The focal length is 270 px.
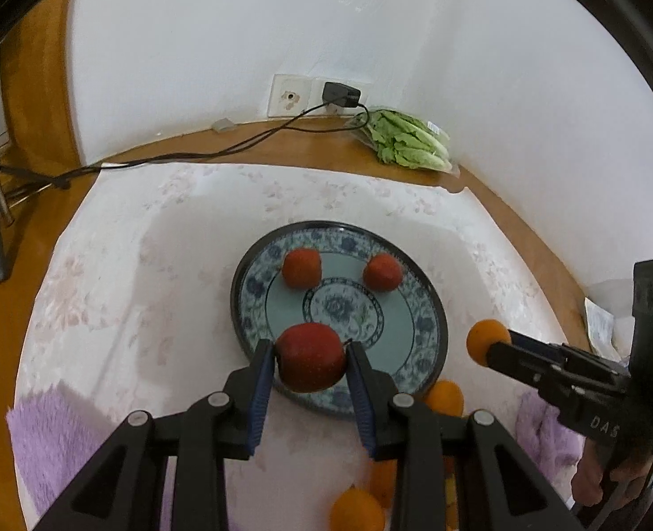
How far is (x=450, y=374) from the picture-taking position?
0.206 meters

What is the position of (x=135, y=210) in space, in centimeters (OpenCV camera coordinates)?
(-19.4, -5.9, 22.5)

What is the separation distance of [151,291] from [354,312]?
0.161m

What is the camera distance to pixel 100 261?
17.5 cm

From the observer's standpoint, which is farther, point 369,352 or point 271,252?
point 271,252

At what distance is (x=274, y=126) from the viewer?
1.452ft

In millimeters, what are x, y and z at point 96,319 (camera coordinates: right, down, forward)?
(-170, 38, 145)

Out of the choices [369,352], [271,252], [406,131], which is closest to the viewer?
[369,352]

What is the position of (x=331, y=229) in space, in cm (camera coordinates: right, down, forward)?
(0.5, -3.4, 25.6)

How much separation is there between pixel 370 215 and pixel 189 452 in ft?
0.982

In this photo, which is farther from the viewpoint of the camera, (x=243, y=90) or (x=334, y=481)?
(x=243, y=90)

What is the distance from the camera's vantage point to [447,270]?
0.294 m

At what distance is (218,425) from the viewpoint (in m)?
0.065

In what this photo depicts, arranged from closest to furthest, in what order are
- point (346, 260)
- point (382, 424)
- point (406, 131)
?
point (382, 424), point (346, 260), point (406, 131)

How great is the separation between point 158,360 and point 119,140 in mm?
341

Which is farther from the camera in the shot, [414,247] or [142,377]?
[414,247]

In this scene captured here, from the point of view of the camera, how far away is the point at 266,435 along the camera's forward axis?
0.139 metres

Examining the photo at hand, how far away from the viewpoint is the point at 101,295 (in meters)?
0.158

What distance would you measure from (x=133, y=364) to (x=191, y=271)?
0.089 metres

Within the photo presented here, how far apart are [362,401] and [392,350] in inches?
4.91

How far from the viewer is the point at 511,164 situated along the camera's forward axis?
1.692 ft

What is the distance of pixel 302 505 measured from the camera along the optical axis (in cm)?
11.4

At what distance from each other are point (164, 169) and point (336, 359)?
0.315m
